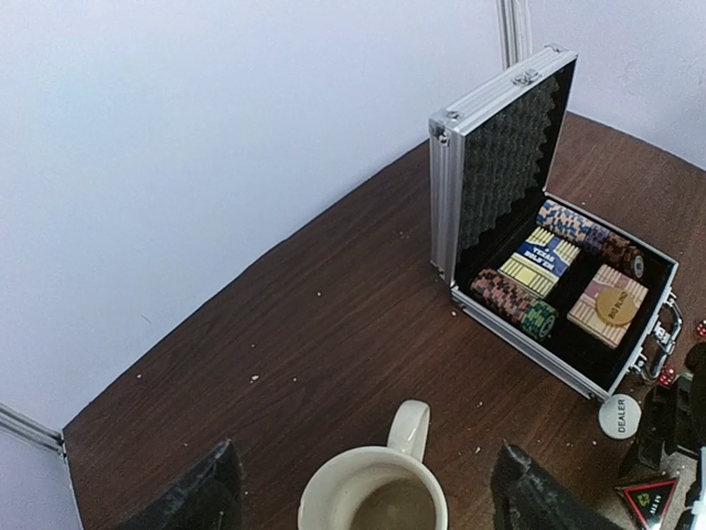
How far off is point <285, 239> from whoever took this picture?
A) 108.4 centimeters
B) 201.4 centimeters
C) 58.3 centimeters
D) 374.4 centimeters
C)
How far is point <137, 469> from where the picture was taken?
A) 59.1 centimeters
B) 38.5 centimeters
B)
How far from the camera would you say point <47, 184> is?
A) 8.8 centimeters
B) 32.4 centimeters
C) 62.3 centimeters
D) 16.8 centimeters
B)
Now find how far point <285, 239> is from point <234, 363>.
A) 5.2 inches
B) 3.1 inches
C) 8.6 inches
C)
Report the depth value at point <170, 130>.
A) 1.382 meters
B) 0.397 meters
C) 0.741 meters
B)
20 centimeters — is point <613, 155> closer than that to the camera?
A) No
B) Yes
A)
